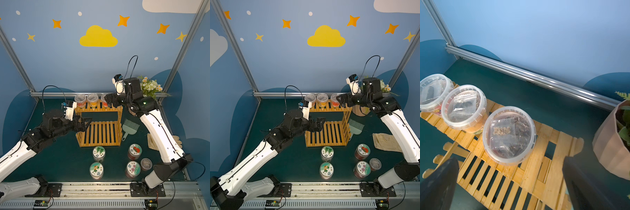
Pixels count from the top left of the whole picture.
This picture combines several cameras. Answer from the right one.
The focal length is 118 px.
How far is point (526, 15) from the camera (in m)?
0.40
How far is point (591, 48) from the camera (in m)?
0.36
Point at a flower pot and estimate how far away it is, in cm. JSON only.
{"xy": [610, 145], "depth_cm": 31.7}
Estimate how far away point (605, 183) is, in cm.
38.0
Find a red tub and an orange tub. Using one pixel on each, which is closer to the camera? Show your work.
Red tub: at (509, 135), depth ≈ 14.9 cm
Orange tub: at (465, 107), depth ≈ 18.5 cm
Compare the depths: 14.9 < 18.5
Closer to the camera: red tub
